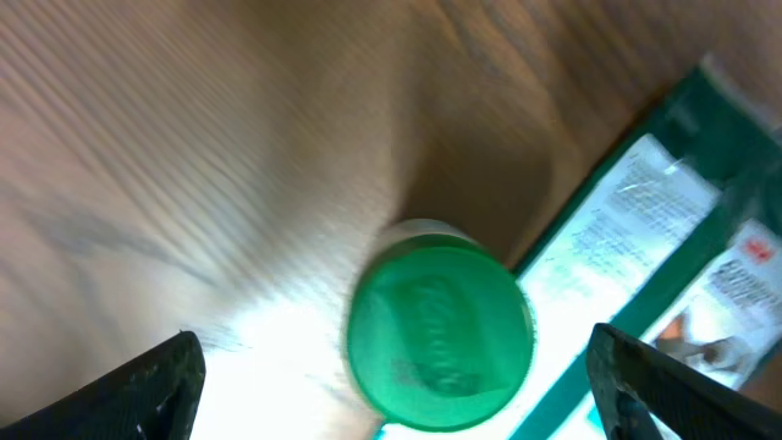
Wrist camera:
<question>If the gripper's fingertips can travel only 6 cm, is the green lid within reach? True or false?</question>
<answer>true</answer>
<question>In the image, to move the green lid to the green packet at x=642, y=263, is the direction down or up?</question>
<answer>up</answer>
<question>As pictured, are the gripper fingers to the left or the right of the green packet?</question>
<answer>left</answer>
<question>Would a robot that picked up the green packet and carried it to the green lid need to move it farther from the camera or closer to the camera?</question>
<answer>closer</answer>
